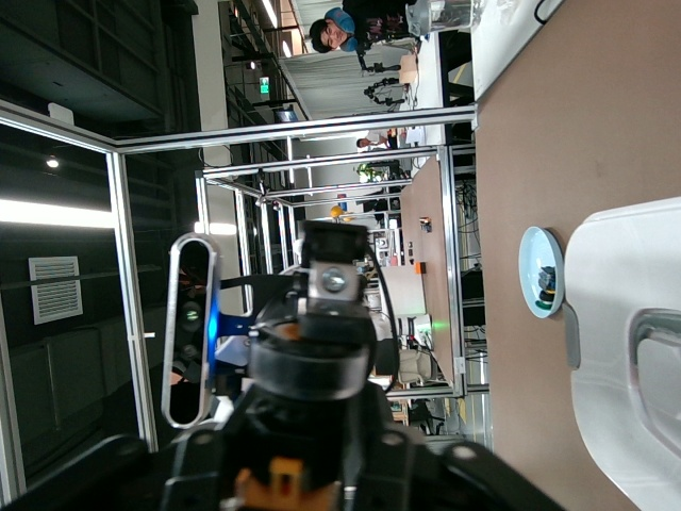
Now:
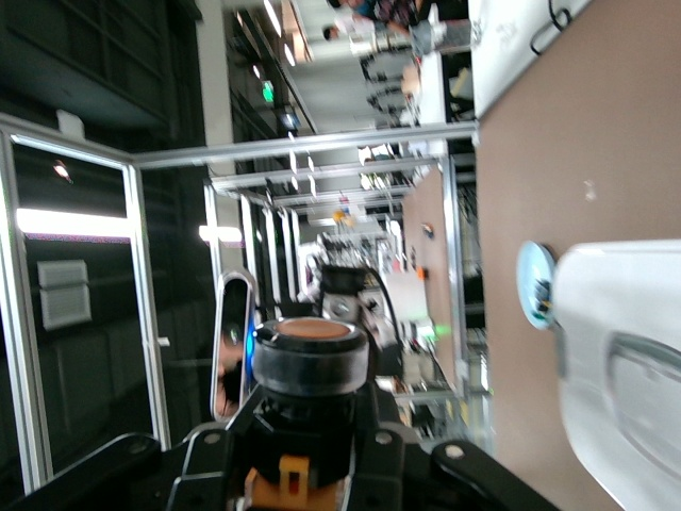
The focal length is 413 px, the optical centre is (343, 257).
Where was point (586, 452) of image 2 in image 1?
[603, 452]
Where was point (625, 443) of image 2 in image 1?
[653, 441]
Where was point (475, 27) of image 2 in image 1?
[475, 4]
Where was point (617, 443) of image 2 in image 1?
[643, 441]
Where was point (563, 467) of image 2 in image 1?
[567, 467]
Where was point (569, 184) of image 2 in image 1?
[576, 161]
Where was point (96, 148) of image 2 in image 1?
[79, 132]
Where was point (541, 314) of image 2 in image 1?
[545, 303]
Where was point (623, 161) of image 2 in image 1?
[638, 129]
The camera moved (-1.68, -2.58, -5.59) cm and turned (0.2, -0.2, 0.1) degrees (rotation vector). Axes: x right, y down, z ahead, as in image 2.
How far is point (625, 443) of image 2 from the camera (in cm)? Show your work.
Same point in image 1: (653, 441)
Lens distortion: small
Without the rotation = (653, 441) rotated by (-0.2, 0.2, -0.1) degrees = (656, 443)
Parallax in x = 656 − 625 = 31 px
Pixels from centre = 656 − 343 = 313 px
Depth = (focal length × move right − pixels from centre × move ahead) / parallax = (413 × (-1.68) − 313 × (-5.59)) / 31 = (-693.84 − (-1749.67)) / 31 = 1055.83 / 31 = 34.1 cm
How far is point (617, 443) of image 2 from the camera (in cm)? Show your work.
Same point in image 1: (643, 441)
Lens distortion: small
Without the rotation = (643, 441) rotated by (-0.2, 0.2, -0.1) degrees = (646, 443)
Parallax in x = 646 − 617 = 29 px
Pixels from centre = 646 − 343 = 303 px
Depth = (focal length × move right − pixels from centre × move ahead) / parallax = (413 × (-1.68) − 303 × (-5.59)) / 29 = (-693.84 − (-1693.77)) / 29 = 999.93 / 29 = 34.5 cm
